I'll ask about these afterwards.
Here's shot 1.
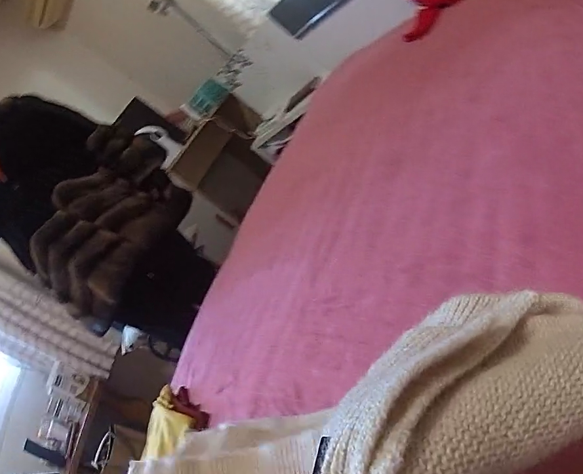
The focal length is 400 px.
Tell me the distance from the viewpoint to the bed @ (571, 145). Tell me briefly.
39.2cm or so.

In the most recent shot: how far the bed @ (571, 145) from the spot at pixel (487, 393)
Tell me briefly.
Estimated: 44.0cm.

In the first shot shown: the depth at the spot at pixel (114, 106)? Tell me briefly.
228.3cm.

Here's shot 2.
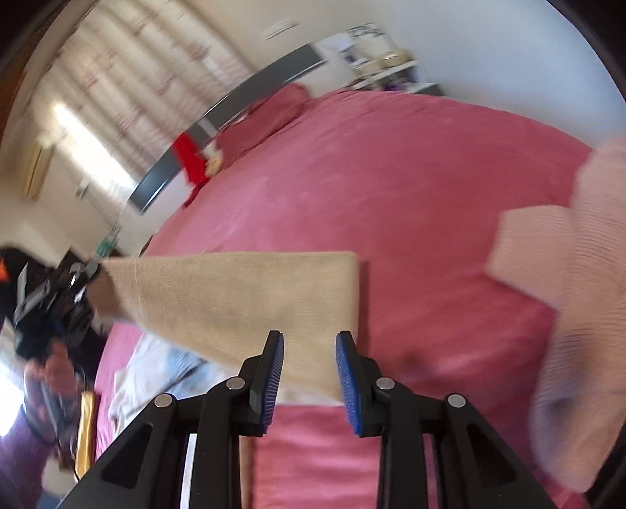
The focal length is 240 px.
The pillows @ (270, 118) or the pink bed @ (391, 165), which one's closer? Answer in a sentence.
The pink bed is in front.

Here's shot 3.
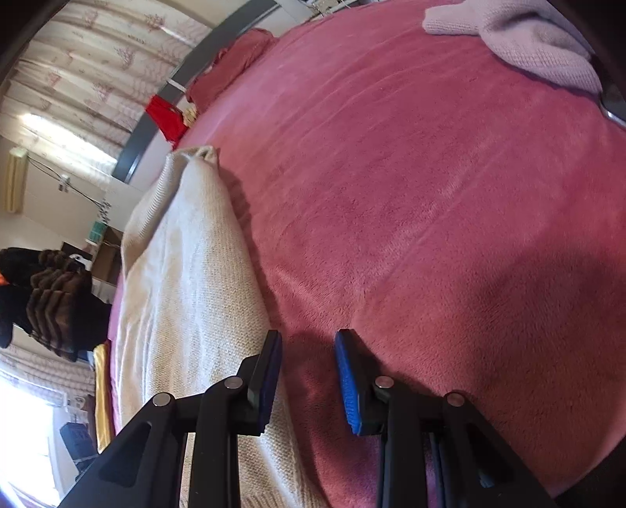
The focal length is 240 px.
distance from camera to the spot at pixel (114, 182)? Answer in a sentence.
The spot at pixel (114, 182) sits about 154.8cm away.

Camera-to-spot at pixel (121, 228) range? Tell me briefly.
About 185.6cm from the camera.

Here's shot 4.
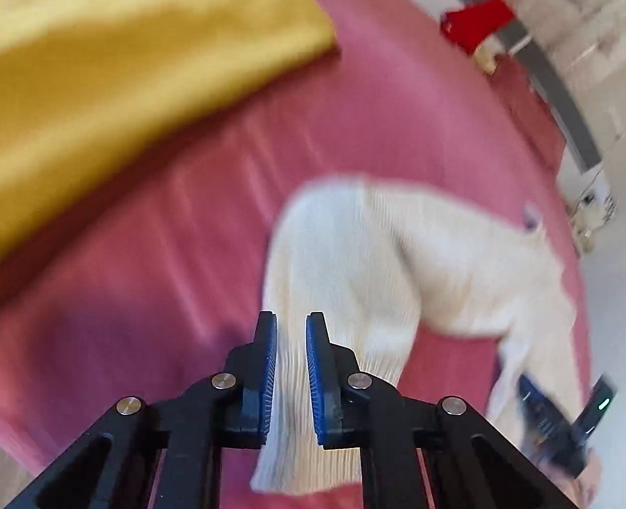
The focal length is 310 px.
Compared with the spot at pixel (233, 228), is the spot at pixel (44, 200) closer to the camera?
Yes.

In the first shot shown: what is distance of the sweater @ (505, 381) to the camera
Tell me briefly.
Somewhere near 9.0cm.

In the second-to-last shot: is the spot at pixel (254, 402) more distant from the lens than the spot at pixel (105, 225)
No.

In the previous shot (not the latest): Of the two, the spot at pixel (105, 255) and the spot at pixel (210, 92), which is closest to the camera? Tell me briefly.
Should be the spot at pixel (210, 92).

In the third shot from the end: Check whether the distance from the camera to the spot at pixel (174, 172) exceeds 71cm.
Yes.

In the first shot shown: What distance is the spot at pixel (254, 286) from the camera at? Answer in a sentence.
It's roughly 84.9cm from the lens.

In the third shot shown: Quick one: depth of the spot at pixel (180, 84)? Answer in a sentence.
It's roughly 120.8cm from the lens.

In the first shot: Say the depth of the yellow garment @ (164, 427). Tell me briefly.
Around 68.3cm.

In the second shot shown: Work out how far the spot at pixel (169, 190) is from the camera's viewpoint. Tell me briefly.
Close to 168.7cm.

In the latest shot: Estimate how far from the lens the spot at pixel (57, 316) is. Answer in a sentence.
I'd say 9.3cm.

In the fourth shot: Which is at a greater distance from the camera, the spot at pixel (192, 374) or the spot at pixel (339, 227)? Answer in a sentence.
My answer is the spot at pixel (339, 227).

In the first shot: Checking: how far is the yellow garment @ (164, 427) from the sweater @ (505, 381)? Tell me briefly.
Straight line: 73.6cm.

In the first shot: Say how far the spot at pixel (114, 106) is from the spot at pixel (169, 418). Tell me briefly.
Best guess: 217.6cm.

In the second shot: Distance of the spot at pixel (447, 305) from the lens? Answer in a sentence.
I'd say 17.0cm.

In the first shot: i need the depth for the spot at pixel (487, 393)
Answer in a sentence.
That's 8.9cm.

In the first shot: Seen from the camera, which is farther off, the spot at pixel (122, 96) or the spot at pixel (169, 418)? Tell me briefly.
Probably the spot at pixel (122, 96).

